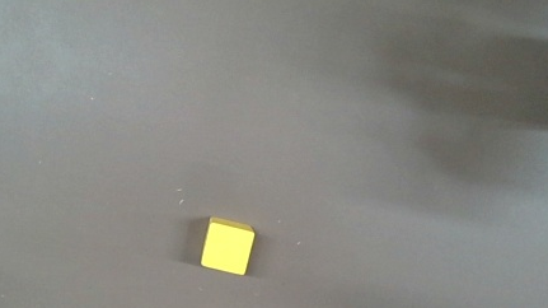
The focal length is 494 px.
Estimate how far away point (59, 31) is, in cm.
54.9
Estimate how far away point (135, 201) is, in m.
0.578
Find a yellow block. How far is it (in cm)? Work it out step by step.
Pixel: (228, 248)
Edge pixels: (222, 271), (233, 223)
Apparent size = sqrt((233 - 222)**2 + (271 - 223)**2) = 49 px
Actual size ~ 5.5 cm
Depth = focal length * actual size / apparent size = 494 * 5.5 / 49 = 55.4 cm
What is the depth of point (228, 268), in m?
0.542
